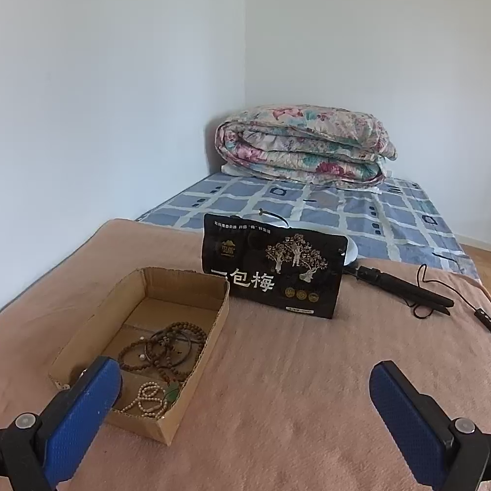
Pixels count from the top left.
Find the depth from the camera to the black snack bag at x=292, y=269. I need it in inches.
The depth is 18.6 in.
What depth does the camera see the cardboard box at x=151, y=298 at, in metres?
I'd estimate 0.517 m.
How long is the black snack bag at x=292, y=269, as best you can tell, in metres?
Estimated 0.235 m.
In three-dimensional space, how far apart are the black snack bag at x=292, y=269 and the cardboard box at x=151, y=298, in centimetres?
Best guess: 25.0 cm.
